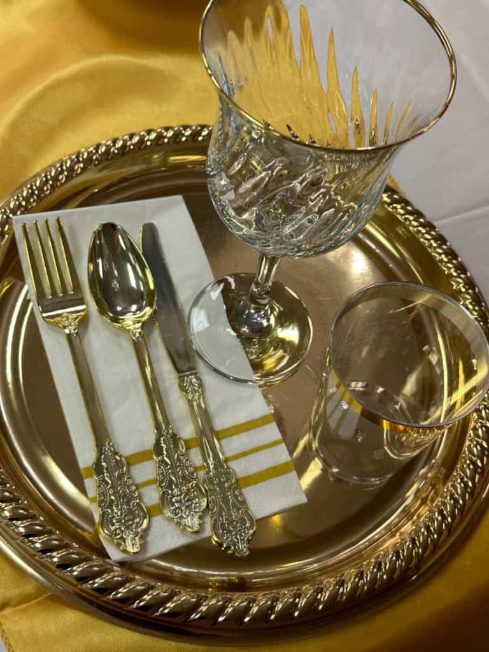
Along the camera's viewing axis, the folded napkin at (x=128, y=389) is 52.9 centimeters out.
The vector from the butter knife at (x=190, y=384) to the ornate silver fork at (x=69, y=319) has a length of 7.7 centimeters.
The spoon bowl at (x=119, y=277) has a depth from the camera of 55.2 centimeters.
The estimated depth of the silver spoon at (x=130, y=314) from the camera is 54.5 centimeters.
